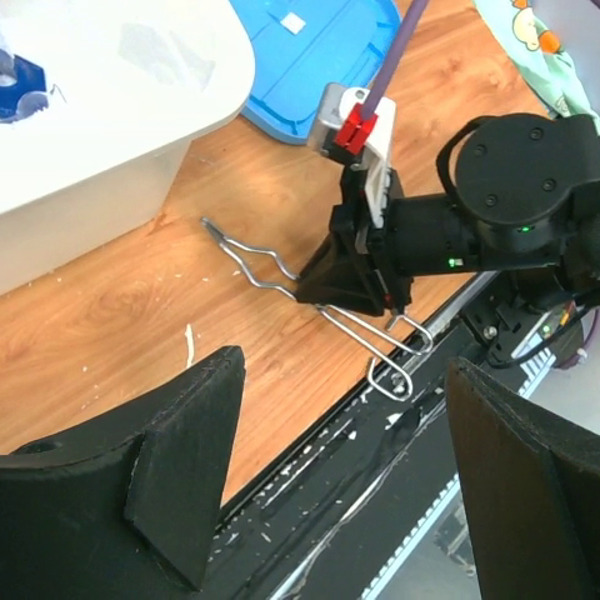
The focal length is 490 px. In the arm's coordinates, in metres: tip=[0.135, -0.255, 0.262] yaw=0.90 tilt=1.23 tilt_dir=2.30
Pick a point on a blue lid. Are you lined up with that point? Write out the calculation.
Blue lid: pixel (310, 44)
Spot straight below the gripper: (202, 420)
Error right in the picture ≈ 0.061 m
Error up in the picture ≈ 0.367 m
Picture right, in the arm's axes = (cos(yaw), sin(yaw)) = (cos(0.90), sin(0.90)) = (0.622, 0.783)
Picture up, in the arm's axes = (-sin(yaw), cos(yaw)) = (-0.783, 0.622)
Move = error right × picture right + error up × picture up = 0.061 × (0.622, 0.783) + 0.367 × (-0.783, 0.622) = (-0.249, 0.276) m
Goal = tip + move = (0.135, -0.255) + (-0.249, 0.276) = (-0.114, 0.021) m
Distance to move = √((-0.249)² + 0.276²) = 0.372 m
Lined up (within 0.02 m)? 0.372 ≥ 0.02, so no
